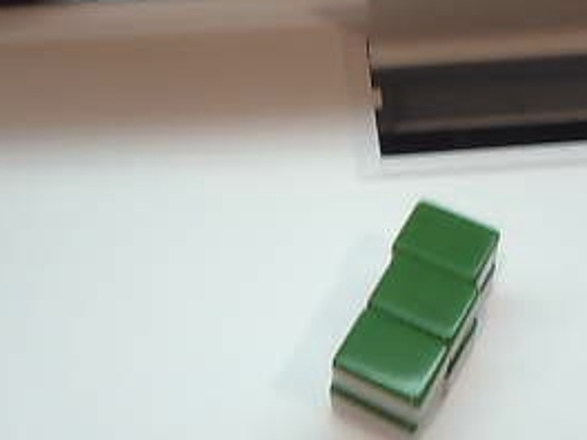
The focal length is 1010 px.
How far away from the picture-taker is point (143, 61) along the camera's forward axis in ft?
2.06

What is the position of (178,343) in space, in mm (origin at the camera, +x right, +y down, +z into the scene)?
(-57, 61, 509)

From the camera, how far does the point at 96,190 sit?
0.57m

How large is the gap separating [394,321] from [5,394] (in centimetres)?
19.2

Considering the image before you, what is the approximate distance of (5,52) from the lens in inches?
25.23

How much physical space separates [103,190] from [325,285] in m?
0.14

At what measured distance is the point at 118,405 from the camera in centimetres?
49.1

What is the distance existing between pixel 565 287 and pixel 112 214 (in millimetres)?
246

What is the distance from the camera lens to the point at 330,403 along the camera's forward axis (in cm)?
47.9

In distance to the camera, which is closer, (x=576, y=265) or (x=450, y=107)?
(x=576, y=265)

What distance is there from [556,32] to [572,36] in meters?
0.01

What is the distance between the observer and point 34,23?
0.66 m

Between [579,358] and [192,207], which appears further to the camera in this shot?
[192,207]

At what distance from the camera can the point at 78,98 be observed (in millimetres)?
613

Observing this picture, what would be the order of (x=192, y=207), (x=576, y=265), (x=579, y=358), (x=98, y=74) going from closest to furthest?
1. (x=579, y=358)
2. (x=576, y=265)
3. (x=192, y=207)
4. (x=98, y=74)

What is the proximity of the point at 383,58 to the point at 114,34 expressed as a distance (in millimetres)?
171

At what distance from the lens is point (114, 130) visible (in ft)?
1.96

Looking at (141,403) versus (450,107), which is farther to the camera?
(450,107)

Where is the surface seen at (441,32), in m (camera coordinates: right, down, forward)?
(0.093, -0.118, 0.625)

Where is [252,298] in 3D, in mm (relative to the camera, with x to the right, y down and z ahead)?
(-21, 40, 521)

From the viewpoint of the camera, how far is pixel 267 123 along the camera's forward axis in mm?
592

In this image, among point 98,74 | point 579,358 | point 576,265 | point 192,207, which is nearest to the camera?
point 579,358

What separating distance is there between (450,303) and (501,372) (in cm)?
5.4
